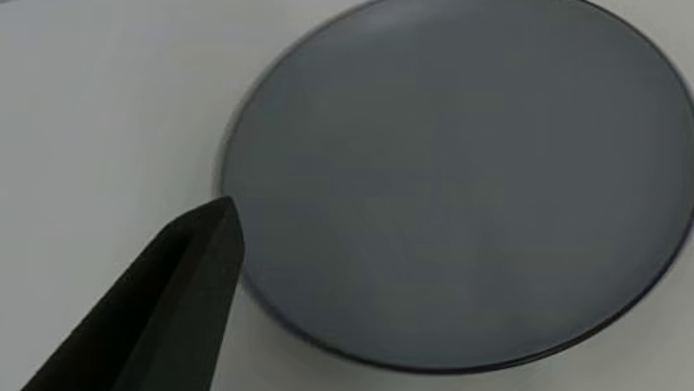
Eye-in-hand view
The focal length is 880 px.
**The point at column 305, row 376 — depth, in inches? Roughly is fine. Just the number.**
15

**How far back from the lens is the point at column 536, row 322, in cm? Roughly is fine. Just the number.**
36

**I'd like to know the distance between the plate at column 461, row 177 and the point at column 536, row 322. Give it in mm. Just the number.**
86

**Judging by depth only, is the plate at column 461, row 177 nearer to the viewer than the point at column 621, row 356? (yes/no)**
no

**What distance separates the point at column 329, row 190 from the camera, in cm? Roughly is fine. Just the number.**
42

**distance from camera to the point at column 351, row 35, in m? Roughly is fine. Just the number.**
0.47

